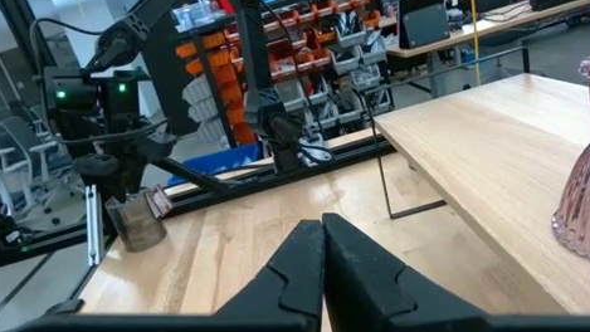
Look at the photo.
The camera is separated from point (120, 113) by 617 mm.
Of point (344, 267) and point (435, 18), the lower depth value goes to point (344, 267).
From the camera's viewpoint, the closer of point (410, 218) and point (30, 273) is point (410, 218).
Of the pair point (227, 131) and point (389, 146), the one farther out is point (227, 131).
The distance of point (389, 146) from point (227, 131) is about 2168 mm.
